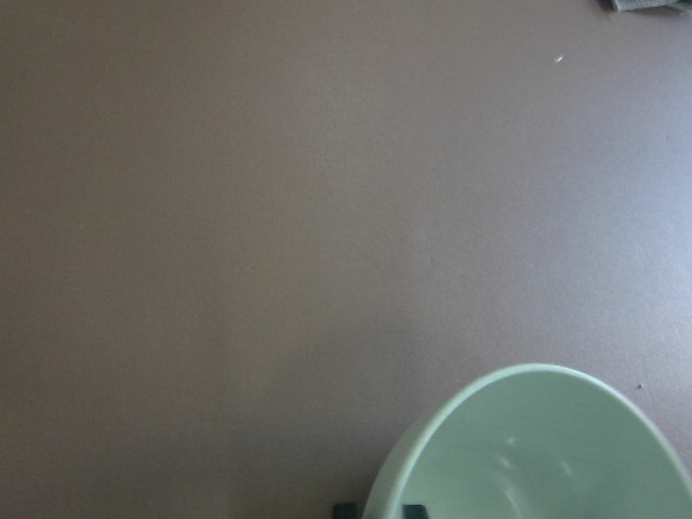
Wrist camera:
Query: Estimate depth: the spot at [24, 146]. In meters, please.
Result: 0.20
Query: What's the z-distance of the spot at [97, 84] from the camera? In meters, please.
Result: 0.22
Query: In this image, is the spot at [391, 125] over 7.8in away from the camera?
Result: Yes
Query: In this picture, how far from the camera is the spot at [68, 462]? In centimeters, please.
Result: 17
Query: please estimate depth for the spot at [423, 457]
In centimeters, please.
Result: 21
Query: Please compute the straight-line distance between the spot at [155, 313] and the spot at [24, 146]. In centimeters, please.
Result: 8
